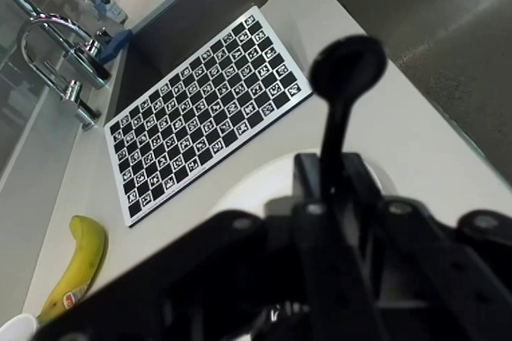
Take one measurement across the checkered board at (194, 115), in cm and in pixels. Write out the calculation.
Actual size ≈ 29.7 cm
Edges: (114, 175), (284, 49)
Apparent size = √((284 − 114)² + (175 − 49)²) = 212 px
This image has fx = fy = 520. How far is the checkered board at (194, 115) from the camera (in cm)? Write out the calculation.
Depth = focal length × actual size ÷ apparent size = 520 × 29.7 ÷ 212 = 72.8 cm
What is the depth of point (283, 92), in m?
0.64
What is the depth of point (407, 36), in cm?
228.5
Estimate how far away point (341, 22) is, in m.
0.70
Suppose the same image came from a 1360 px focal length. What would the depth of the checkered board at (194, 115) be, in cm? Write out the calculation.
Depth = focal length × actual size ÷ apparent size = 1360 × 29.7 ÷ 212 = 190.5 cm
